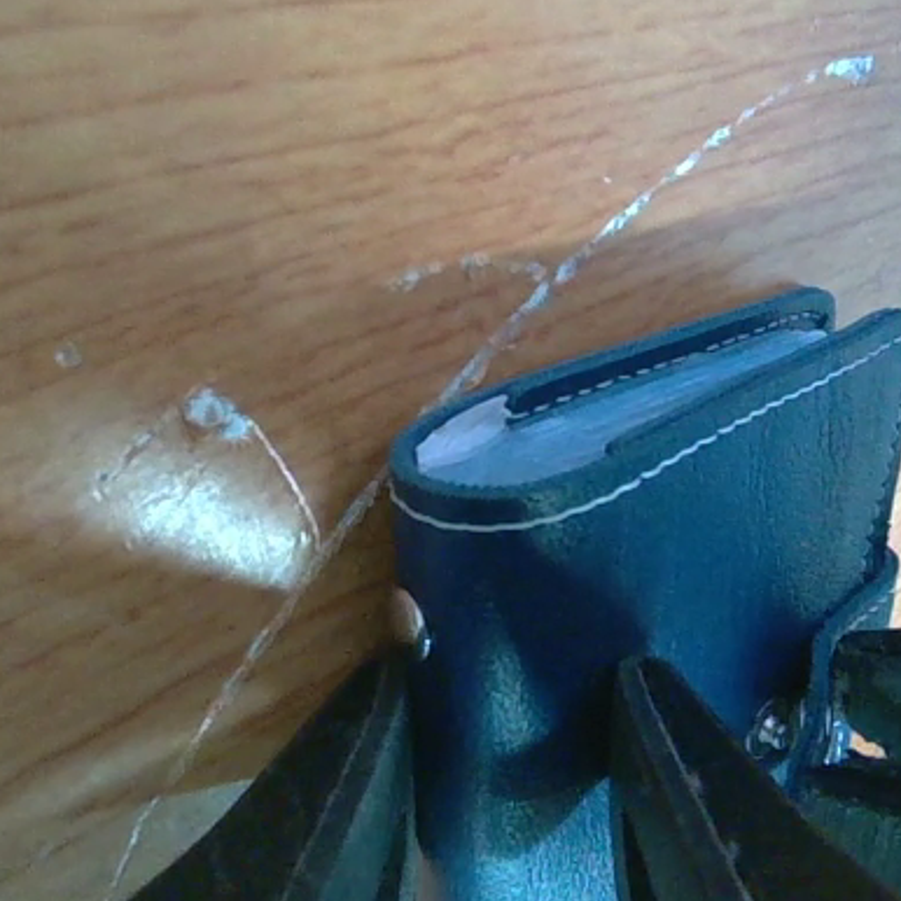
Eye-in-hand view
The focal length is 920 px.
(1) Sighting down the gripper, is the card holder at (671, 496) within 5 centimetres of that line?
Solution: Yes
